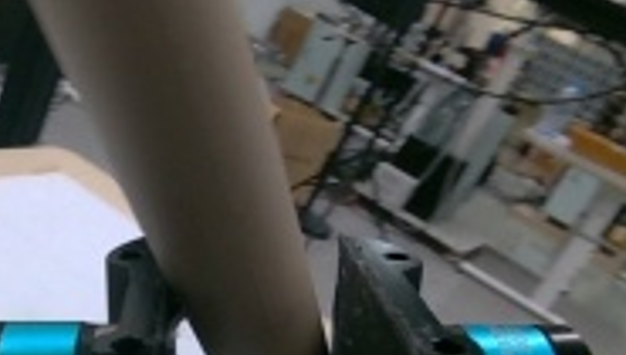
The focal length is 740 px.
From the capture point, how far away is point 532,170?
179.01 inches

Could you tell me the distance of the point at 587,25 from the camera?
1089 mm

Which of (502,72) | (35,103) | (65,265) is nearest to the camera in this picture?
(65,265)

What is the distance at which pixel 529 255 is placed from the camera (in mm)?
4319

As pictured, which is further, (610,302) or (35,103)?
(610,302)

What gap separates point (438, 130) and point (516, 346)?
3860 mm

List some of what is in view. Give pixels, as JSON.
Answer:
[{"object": "pale handle", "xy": [214, 197]}]

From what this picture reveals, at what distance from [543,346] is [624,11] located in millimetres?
1074

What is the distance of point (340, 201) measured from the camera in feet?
11.626

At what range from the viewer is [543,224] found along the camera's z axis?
14.302 ft

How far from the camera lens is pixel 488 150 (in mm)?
3951

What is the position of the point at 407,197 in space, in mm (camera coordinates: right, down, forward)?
(444, 108, 3727)

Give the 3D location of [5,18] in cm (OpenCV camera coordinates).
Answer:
(-127.4, -66.5, 296.5)

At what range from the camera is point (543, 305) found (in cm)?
366.5

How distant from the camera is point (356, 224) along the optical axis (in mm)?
3441

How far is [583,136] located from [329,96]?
1.283 meters

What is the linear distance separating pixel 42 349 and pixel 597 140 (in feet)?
11.430

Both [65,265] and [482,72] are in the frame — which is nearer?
[65,265]
